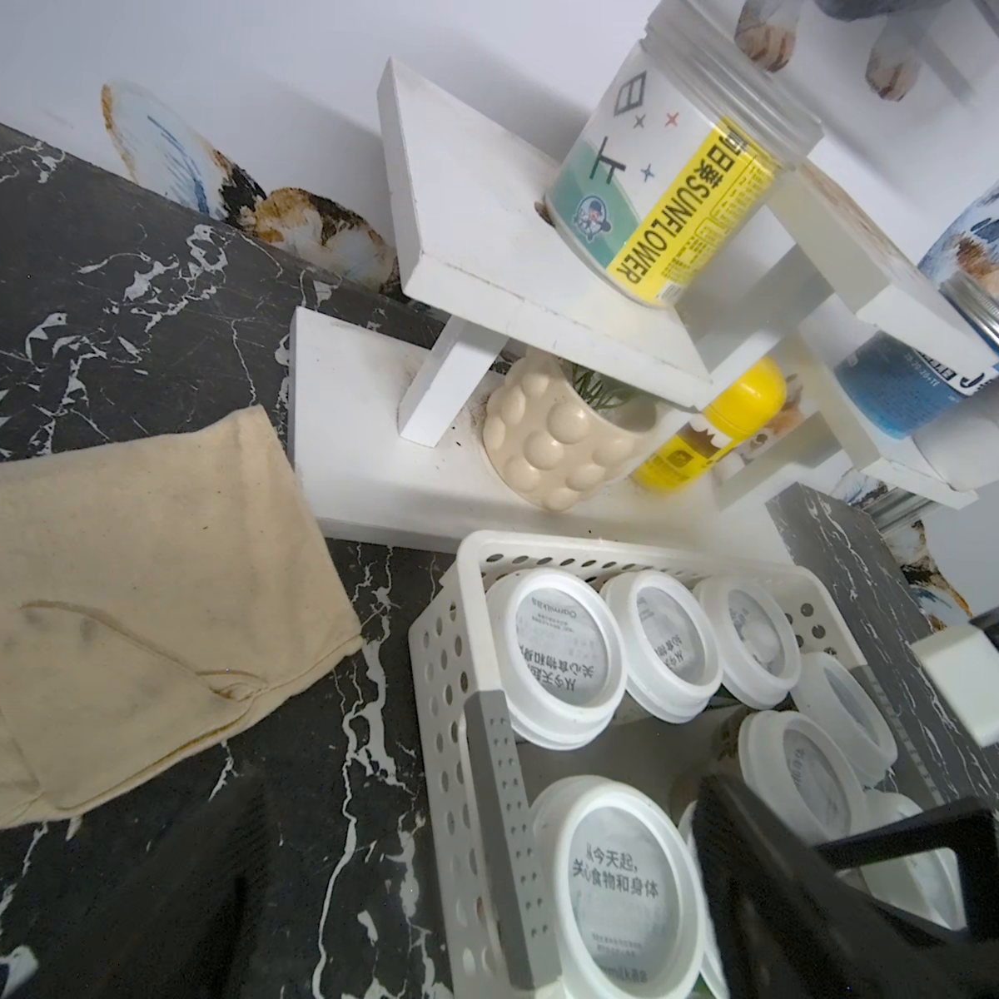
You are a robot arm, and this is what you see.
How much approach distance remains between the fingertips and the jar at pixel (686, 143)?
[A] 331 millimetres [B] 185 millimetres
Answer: [B]
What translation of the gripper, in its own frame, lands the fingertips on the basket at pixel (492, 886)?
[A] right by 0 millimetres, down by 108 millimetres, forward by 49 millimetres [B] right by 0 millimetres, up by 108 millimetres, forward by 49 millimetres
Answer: [A]
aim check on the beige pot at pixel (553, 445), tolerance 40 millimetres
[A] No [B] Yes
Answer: [A]
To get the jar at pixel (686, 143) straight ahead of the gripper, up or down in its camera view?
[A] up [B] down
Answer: [A]
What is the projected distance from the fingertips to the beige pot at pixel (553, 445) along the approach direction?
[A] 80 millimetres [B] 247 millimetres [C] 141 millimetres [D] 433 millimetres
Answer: [B]
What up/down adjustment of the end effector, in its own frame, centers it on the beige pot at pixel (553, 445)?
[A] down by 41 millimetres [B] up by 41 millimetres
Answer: [A]
